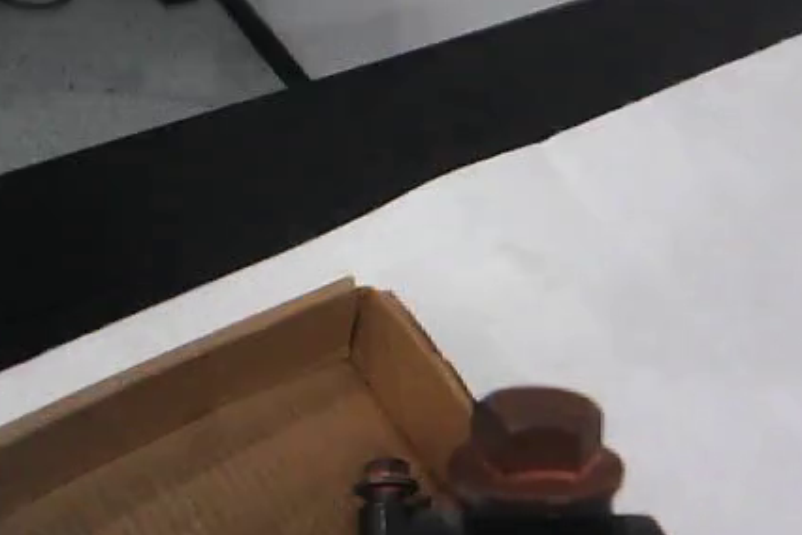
Farther one, the rust-coloured bolt @ (533,449) or the cardboard box? Tell me briefly.

The farther one is the cardboard box.

teleop here, will the rust-coloured bolt @ (533,449) fit between the pads at 0.032 meters open? Reply YES or NO.

YES.

